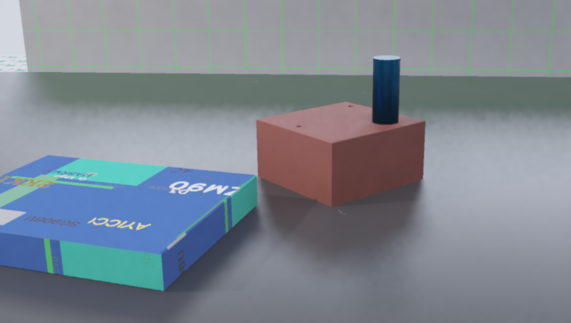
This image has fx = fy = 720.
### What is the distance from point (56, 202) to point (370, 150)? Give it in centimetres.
19.5 centimeters.

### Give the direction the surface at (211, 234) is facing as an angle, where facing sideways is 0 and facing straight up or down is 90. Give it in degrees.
0 degrees.

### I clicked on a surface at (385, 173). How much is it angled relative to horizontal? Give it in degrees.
90 degrees.

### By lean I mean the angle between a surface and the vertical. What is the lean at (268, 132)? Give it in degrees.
0 degrees.

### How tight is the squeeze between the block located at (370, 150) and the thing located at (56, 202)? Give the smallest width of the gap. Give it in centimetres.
3.4 centimeters.

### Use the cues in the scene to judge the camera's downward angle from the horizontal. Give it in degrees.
17 degrees.

